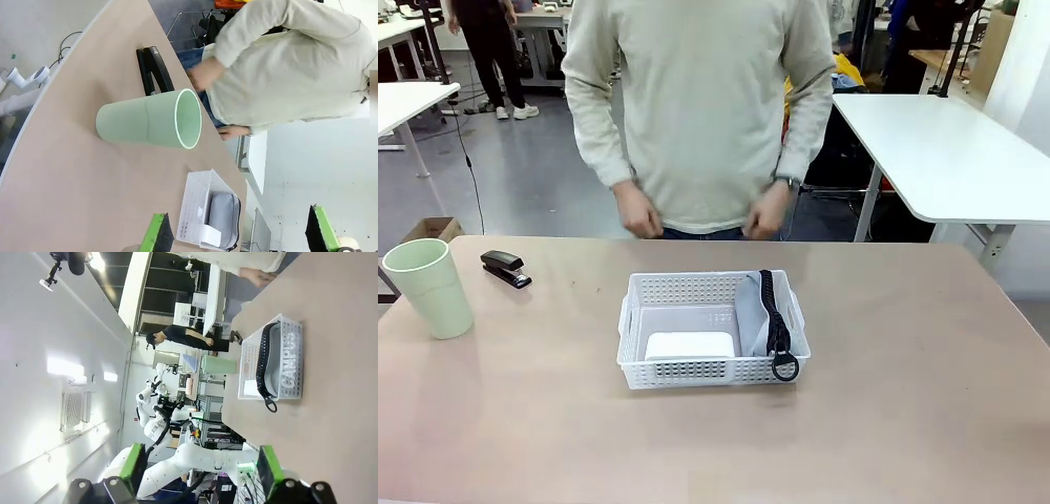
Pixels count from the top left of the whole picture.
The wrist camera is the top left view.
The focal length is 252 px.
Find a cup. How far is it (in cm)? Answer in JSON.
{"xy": [150, 120], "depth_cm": 33.5}
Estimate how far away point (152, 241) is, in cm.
11.1
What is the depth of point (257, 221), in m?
2.266
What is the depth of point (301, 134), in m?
3.312
